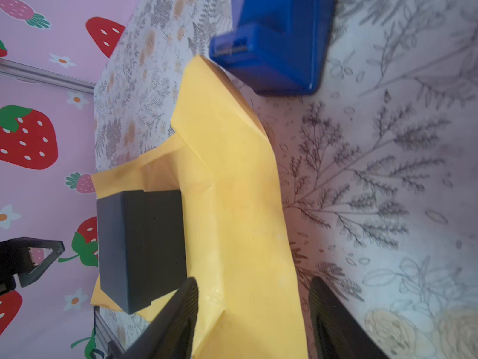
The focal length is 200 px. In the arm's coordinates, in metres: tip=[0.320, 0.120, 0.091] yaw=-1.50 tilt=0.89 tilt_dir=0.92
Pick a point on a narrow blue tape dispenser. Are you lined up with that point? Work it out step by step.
Narrow blue tape dispenser: at (271, 53)
Where the gripper would land if lowered straight down: (321, 252)
Gap right in the picture ≈ -0.001 m
Gap up in the picture ≈ 0.117 m
Picture right, in the arm's axes = (cos(yaw), sin(yaw)) = (cos(-1.50), sin(-1.50)) = (0.071, -0.997)
Picture up, in the arm's axes = (-sin(yaw), cos(yaw)) = (0.997, 0.071)
Move = gap right × picture right + gap up × picture up = -0.001 × (0.071, -0.997) + 0.117 × (0.997, 0.071) = (0.117, 0.009) m
New position = tip + move = (0.320, 0.120) + (0.117, 0.009) = (0.437, 0.129) m
Distance to move = √(0.117² + 0.009²) = 0.117 m
Lined up (within 0.02 m)? 0.117 ≥ 0.02, so no
